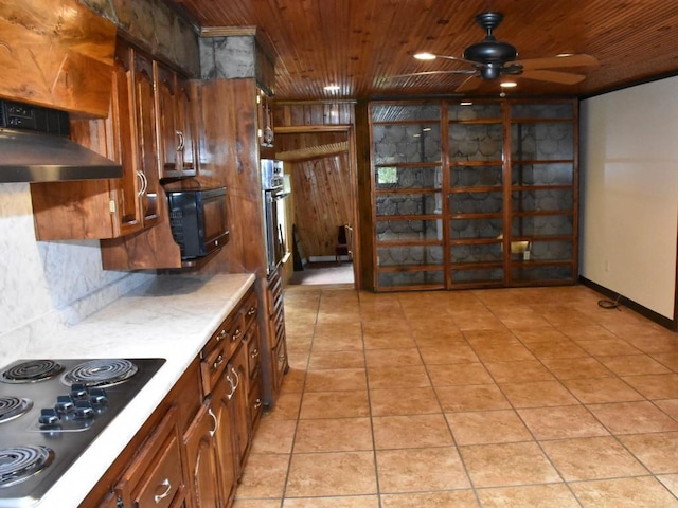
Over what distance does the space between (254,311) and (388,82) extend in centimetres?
296

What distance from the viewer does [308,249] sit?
11.9m

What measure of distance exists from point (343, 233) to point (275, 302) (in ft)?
25.4

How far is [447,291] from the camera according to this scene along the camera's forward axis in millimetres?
6688

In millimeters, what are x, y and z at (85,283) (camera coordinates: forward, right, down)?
(2656, -1197, 137)

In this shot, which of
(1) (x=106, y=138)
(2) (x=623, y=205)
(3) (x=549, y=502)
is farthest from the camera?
(2) (x=623, y=205)

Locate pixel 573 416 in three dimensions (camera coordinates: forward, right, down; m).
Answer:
(3.40, 1.42, 0.98)

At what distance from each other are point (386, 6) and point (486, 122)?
12.9 feet

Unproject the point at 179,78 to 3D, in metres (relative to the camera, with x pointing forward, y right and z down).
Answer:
(3.14, -0.89, -0.98)

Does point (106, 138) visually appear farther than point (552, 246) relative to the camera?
No

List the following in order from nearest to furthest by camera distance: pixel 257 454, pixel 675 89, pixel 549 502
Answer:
pixel 549 502 → pixel 257 454 → pixel 675 89

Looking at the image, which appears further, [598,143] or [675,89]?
[598,143]

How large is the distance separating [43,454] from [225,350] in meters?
1.31

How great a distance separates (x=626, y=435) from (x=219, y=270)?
256 cm

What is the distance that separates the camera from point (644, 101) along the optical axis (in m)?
5.37

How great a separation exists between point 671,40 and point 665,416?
243 centimetres

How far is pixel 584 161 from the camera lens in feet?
22.0

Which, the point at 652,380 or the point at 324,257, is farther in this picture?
the point at 324,257

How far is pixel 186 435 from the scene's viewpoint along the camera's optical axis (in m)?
1.95

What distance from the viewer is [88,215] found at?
85.3 inches

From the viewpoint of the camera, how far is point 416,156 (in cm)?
654

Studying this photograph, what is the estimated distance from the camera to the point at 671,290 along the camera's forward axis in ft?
16.4

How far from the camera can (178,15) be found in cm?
290
